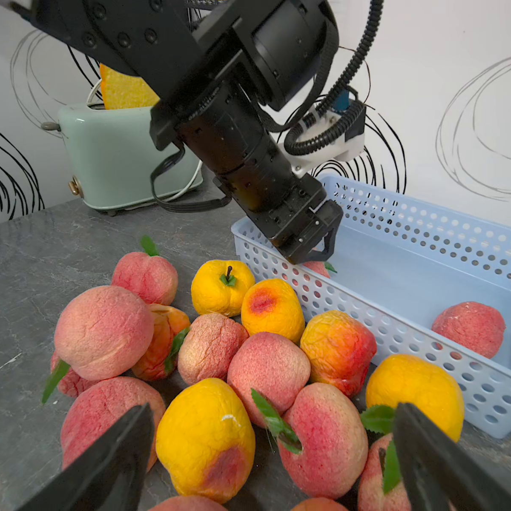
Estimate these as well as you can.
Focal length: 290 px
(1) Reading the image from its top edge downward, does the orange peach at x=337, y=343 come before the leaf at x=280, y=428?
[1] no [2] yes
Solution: 2
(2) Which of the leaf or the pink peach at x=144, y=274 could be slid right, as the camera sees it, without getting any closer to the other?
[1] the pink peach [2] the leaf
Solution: 2
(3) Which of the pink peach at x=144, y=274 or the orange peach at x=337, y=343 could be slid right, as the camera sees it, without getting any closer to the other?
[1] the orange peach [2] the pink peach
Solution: 1
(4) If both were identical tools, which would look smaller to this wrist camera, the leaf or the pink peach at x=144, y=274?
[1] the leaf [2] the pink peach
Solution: 2
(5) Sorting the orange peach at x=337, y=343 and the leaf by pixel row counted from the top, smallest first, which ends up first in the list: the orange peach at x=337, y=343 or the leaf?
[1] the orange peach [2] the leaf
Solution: 1
